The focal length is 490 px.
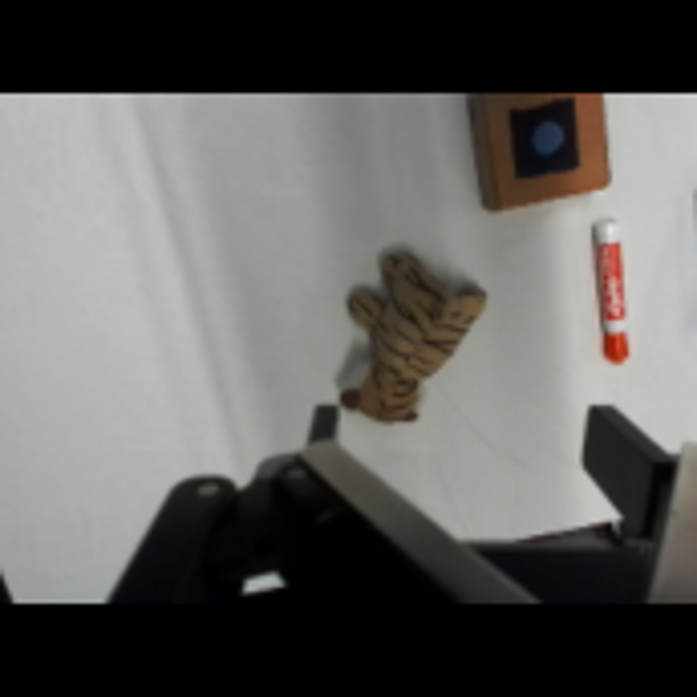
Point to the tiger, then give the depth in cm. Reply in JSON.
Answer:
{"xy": [411, 334], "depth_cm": 41.6}

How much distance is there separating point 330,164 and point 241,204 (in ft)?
0.27

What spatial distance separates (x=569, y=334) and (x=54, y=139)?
461 millimetres

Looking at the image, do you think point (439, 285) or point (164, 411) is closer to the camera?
point (439, 285)

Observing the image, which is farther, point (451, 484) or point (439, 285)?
point (451, 484)

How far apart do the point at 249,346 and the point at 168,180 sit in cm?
15.2

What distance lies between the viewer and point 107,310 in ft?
1.42

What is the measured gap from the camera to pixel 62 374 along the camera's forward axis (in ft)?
1.46

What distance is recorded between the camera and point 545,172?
1.218 ft

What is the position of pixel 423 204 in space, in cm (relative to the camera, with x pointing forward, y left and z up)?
(41.2, -6.3, 12.2)

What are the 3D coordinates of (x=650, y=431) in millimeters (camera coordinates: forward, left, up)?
(458, -289, -80)

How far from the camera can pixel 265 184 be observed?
0.41m

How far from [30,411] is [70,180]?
207 mm

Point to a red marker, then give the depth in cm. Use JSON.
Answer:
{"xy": [609, 289], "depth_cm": 41.3}

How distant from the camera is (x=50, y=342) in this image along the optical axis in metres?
0.44

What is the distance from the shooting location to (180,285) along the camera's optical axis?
42.7 centimetres

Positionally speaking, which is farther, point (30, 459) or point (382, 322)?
point (30, 459)

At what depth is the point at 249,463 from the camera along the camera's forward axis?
0.47 m

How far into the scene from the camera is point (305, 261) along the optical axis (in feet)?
1.39
